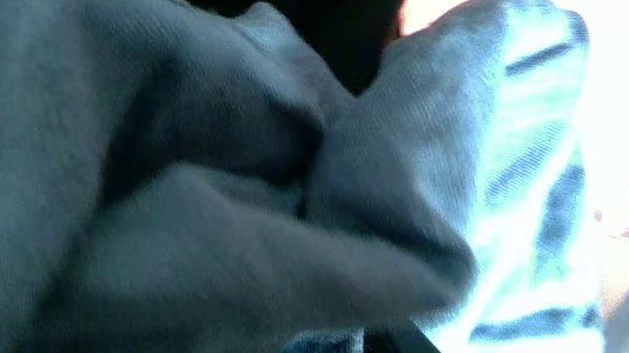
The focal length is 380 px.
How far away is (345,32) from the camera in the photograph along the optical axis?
15.5 cm

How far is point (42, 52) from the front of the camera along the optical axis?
0.221 feet

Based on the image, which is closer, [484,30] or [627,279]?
[484,30]

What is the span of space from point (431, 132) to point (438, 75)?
1.6 centimetres

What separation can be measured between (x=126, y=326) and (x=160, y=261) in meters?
0.012

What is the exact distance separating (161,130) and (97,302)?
0.036m

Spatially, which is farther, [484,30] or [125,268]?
[484,30]

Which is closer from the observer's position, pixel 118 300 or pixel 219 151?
pixel 118 300

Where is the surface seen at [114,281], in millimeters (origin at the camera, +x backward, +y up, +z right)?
(-62, -17, -33)

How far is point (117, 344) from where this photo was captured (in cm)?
6.2

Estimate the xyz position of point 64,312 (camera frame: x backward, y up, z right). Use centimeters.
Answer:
(-6.1, -2.2, -4.1)

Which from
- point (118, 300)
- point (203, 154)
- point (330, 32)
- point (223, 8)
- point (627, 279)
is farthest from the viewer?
point (627, 279)

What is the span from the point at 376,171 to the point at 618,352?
1.518ft

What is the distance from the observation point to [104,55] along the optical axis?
7.3 centimetres

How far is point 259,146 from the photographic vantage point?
8.9 centimetres

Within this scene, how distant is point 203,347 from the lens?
0.215ft

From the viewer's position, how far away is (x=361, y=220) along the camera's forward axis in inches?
3.18

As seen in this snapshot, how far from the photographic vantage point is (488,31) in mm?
104

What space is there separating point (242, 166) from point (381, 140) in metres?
0.032

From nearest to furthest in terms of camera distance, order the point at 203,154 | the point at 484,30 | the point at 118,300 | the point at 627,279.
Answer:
the point at 118,300 → the point at 203,154 → the point at 484,30 → the point at 627,279

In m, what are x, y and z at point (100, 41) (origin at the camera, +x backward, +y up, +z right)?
(-0.072, 0.026, -0.042)

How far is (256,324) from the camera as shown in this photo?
0.066 meters

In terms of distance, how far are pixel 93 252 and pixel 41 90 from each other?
0.031 metres
